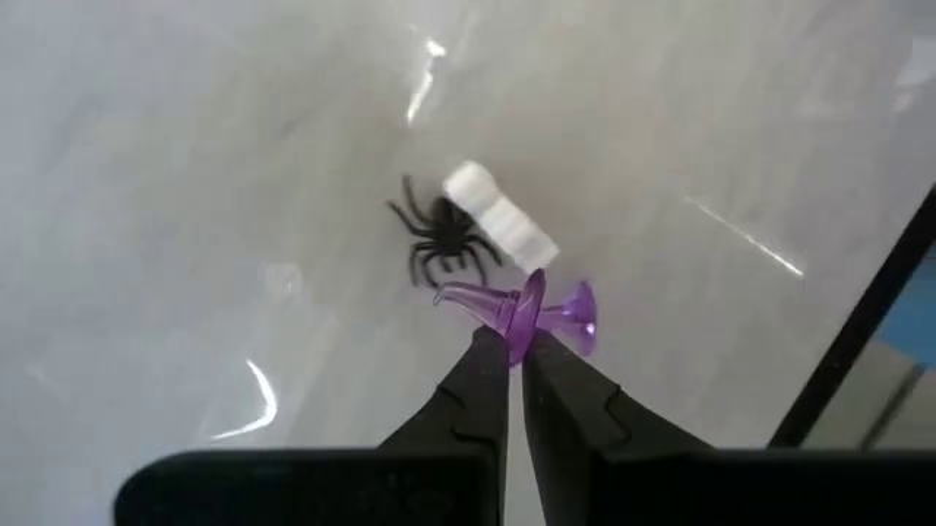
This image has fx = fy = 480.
Measured side to side, is the small white ridged trinket larger than 2.7 cm? Return JSON. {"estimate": false}
Guess how far the small white ridged trinket is from the lens. Answer in centimetres. Round it. Return JSON. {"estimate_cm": 13}
How far would I have to move to get from the black plastic spider at (438, 238) to the small white ridged trinket at (499, 216) in a straight line, in centimetres? Round it. Return JSON. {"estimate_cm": 2}
